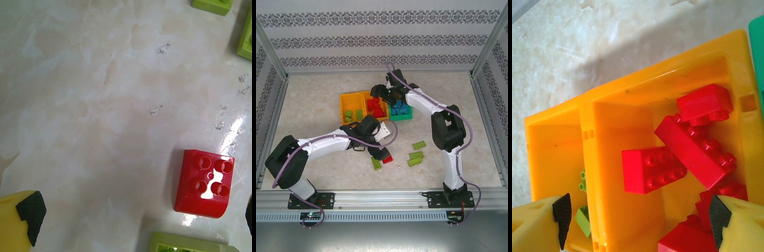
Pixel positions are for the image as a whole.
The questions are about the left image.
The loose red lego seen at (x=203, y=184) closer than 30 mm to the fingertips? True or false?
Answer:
False
